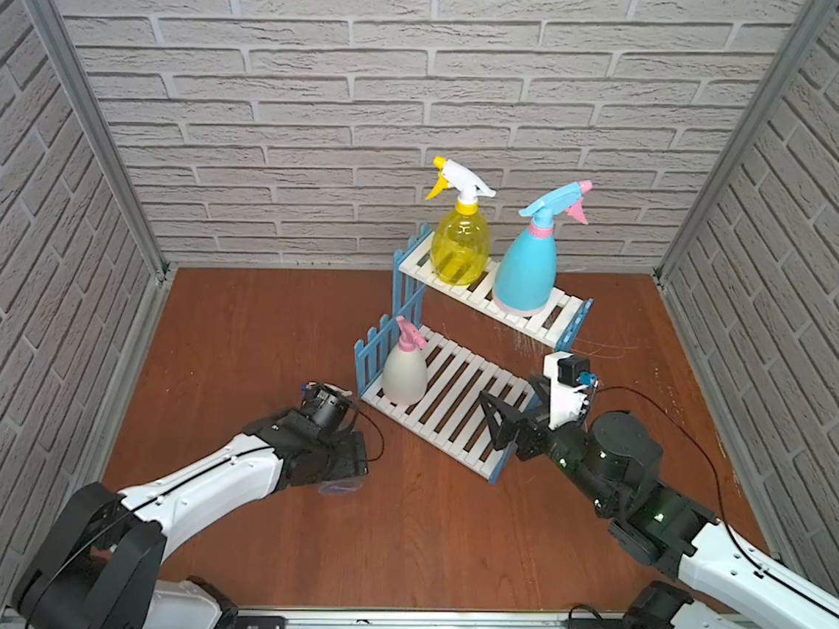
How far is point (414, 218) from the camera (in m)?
1.15
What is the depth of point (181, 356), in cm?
108.5
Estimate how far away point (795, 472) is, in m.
0.88
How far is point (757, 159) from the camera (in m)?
0.97
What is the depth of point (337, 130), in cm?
100.4
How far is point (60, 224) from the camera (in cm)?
89.4
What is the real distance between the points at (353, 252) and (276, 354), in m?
0.31
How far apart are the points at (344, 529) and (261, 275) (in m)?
0.61
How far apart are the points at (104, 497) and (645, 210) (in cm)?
112.7
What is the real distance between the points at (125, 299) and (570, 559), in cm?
99.0
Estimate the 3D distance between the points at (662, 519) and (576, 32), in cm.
74.1
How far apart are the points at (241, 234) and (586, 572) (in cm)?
93.9
